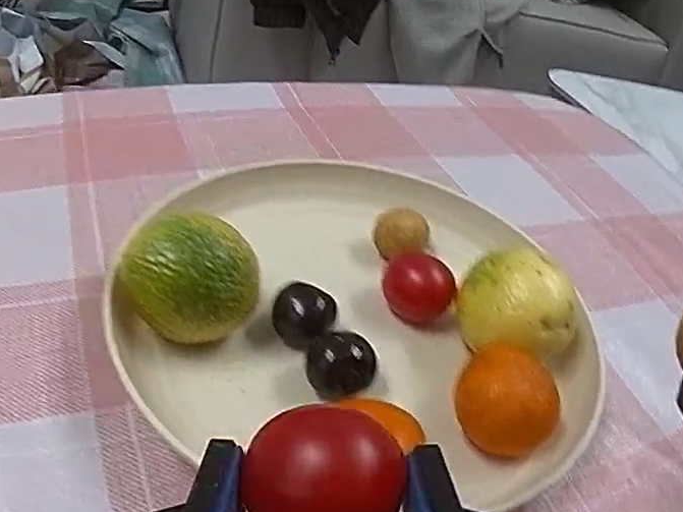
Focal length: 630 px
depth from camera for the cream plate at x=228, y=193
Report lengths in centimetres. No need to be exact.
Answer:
28 centimetres
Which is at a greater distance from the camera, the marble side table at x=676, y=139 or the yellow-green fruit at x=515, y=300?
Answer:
The marble side table
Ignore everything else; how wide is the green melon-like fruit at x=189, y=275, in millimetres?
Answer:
50 millimetres
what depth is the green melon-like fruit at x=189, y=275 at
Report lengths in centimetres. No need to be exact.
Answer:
21 centimetres
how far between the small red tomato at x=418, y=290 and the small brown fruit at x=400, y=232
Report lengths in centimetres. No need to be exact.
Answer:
4 centimetres
